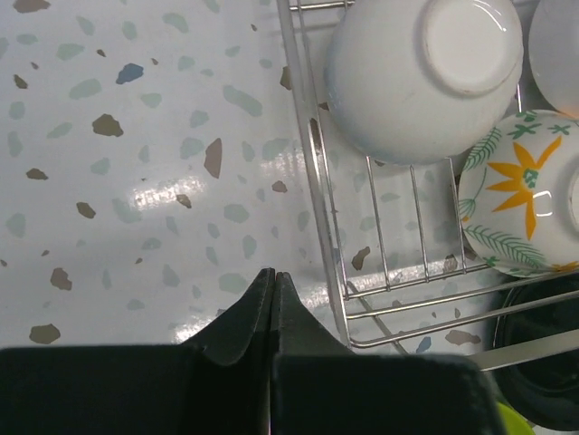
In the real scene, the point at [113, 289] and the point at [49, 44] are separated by 16.8 centimeters, point to point.
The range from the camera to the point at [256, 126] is 25.2 centimeters.
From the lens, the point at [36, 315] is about 23.8 centimeters away.
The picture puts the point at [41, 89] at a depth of 23.0 centimeters.
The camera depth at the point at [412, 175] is 26.9 centimeters.
